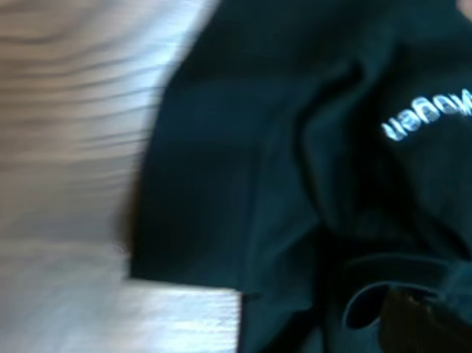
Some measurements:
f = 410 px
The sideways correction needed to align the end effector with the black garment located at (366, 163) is 3 inches to the right.
